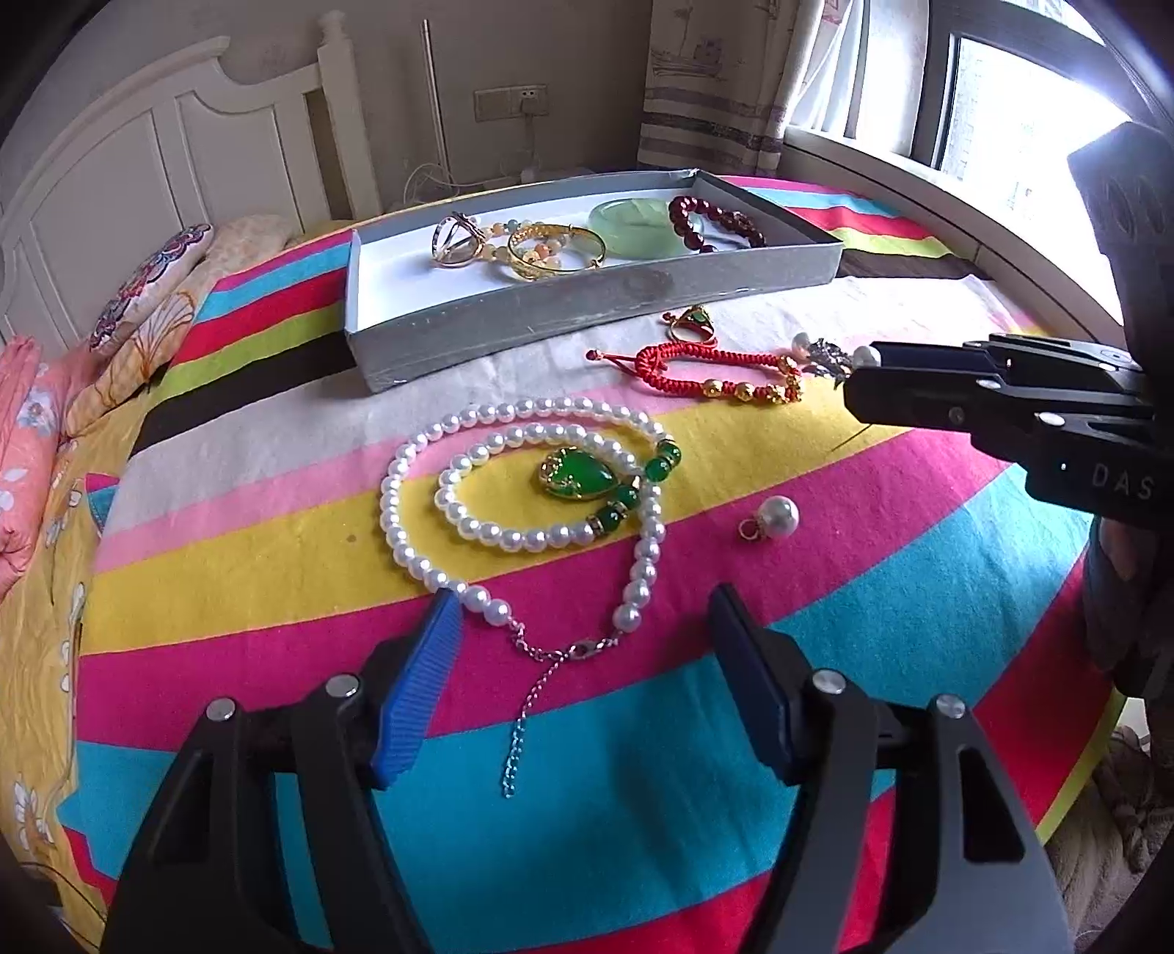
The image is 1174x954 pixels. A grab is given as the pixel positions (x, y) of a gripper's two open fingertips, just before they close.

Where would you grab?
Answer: [[726, 459], [816, 604]]

